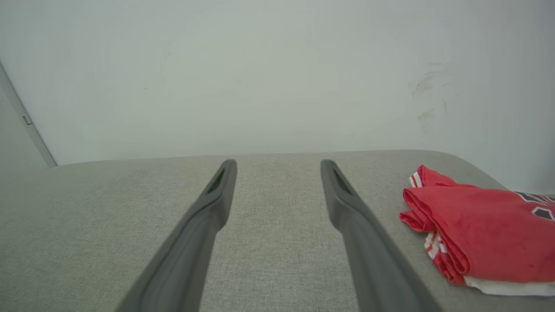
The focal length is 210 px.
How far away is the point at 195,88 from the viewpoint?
668 mm

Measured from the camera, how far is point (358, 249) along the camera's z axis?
6.8 cm

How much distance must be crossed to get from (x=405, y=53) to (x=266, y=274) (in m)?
0.629

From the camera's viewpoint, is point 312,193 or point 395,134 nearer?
point 312,193

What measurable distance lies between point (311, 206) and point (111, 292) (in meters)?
0.258

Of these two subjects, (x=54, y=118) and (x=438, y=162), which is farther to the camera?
(x=54, y=118)

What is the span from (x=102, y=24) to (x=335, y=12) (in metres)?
0.685

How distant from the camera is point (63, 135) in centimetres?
82.1

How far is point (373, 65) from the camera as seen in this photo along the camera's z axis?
1.904ft

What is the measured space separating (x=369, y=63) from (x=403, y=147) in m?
0.289

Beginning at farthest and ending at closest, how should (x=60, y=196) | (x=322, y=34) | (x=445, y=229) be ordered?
(x=322, y=34) → (x=60, y=196) → (x=445, y=229)

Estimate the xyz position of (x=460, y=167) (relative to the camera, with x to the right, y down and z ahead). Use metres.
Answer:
(0.352, 0.027, 0.393)

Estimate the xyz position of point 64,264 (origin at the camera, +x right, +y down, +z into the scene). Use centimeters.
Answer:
(-26.6, 14.0, 25.1)

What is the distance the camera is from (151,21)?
59.8 centimetres

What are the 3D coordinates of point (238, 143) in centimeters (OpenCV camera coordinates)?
(-13.0, -3.5, 73.4)

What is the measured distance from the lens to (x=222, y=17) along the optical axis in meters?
0.573

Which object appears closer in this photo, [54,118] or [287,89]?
[287,89]

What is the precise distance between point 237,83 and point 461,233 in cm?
61.2

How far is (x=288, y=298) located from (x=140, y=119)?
776 mm

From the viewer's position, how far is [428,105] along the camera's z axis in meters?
0.606

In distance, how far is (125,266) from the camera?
0.798 feet

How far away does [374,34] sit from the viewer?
0.547m

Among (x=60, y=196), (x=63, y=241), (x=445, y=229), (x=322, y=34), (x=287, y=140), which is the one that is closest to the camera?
(x=445, y=229)
